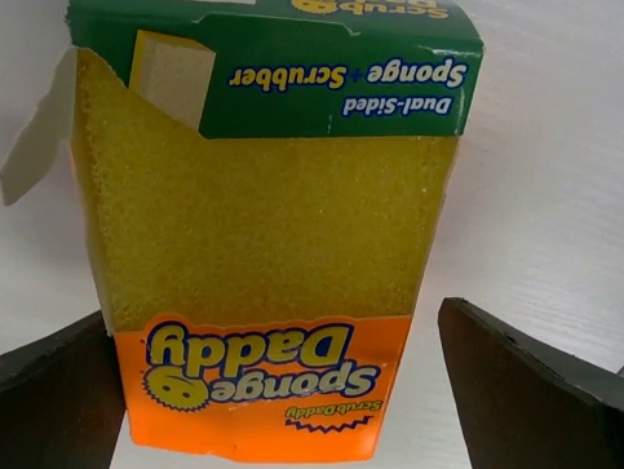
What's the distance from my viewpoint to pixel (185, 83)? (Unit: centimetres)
8.5 cm
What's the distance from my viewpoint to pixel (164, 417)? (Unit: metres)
0.129 m
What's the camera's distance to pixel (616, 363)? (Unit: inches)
7.6 in
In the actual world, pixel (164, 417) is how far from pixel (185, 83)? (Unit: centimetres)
8.6 cm
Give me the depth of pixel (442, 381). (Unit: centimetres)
19.7 cm
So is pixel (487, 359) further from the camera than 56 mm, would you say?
yep
